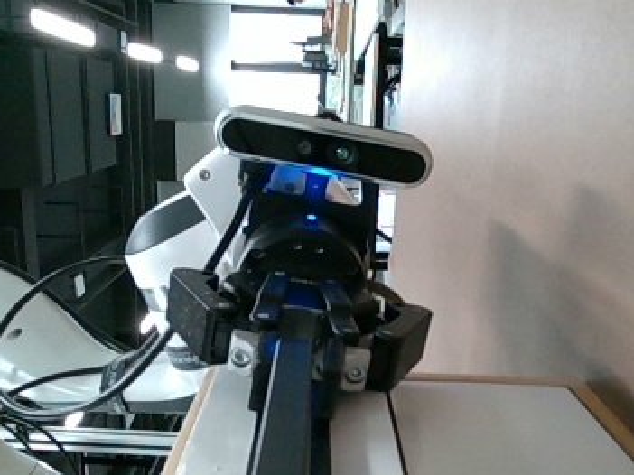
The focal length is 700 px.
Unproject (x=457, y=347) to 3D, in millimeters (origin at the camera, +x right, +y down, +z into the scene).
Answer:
(146, 115, 718)

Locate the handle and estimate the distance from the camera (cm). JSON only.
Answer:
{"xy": [280, 430], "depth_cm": 18.8}

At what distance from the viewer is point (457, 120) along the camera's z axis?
78.8cm

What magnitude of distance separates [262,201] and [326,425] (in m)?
0.130

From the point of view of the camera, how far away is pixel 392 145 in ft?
1.105

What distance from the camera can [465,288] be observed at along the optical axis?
0.705 m

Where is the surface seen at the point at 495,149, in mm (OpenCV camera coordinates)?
(154, -75, 612)

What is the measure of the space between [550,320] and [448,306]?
331 millimetres

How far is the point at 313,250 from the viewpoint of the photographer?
1.055 ft

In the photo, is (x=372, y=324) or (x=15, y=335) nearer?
(x=372, y=324)

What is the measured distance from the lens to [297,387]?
21.3 centimetres

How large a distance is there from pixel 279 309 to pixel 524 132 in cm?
31.8

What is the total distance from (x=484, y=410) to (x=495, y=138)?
338 mm

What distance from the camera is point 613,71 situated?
371mm

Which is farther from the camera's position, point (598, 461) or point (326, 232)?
point (326, 232)

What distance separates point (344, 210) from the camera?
1.129 ft

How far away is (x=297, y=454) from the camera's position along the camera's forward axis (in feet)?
0.581

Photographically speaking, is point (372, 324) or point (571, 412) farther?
point (571, 412)
